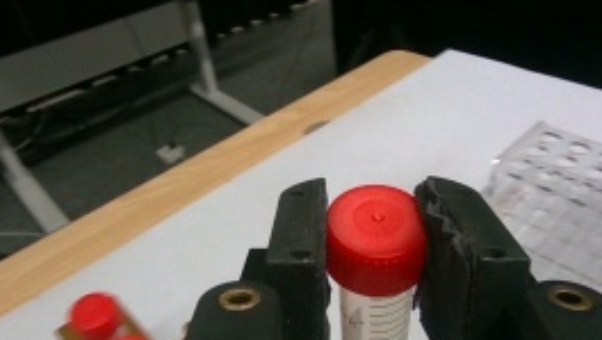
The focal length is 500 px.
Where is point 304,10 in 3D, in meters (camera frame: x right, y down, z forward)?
(0.024, -0.875, 2.798)

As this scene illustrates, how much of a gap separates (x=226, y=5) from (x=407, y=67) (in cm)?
191.3

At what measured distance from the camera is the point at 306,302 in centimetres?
7.3

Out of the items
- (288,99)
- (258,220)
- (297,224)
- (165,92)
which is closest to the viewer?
(297,224)

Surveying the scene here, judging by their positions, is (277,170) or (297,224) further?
(277,170)

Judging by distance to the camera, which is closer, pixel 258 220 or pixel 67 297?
pixel 67 297

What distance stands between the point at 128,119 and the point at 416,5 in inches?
45.37

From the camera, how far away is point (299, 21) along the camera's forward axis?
8.701ft

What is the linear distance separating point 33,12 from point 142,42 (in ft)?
1.382

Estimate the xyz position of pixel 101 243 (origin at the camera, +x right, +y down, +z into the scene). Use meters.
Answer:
(-0.193, 0.072, 0.488)

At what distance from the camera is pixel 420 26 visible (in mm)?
1528

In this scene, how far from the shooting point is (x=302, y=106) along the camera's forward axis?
26.34 inches

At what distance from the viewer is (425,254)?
8.7 centimetres

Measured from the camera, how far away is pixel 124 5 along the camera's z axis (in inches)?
81.67

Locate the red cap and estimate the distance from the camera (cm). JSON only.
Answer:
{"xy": [375, 240], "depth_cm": 8.5}

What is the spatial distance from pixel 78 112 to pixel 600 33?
1857 millimetres

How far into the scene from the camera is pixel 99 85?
88.46 inches

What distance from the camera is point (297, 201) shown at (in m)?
0.092
